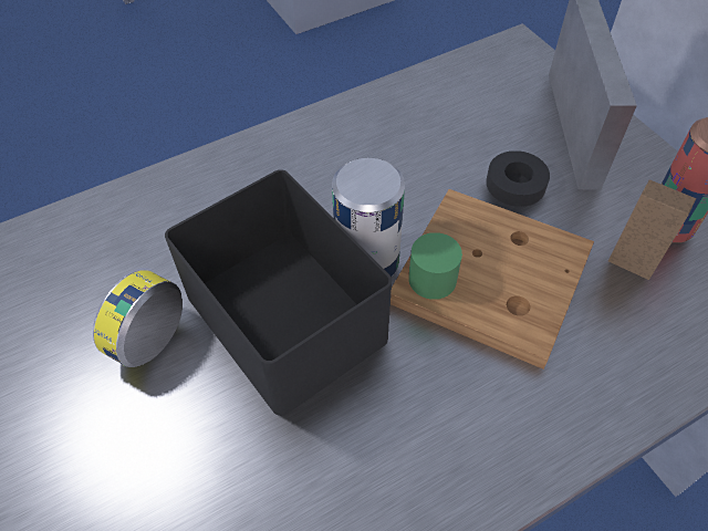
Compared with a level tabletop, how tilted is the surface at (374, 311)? 90°
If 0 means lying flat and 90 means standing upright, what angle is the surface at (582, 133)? 90°
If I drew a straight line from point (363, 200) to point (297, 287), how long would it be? 0.137 m
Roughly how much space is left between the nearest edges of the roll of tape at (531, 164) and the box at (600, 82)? 0.035 m
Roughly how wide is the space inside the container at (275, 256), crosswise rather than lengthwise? 0.126 m
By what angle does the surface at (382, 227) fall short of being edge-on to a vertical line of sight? 0°
